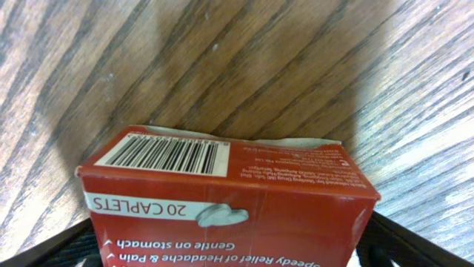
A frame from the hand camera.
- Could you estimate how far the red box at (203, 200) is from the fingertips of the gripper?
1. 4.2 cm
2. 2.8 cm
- 1
